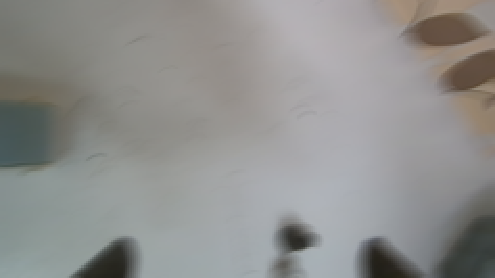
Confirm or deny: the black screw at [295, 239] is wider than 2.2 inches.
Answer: No.
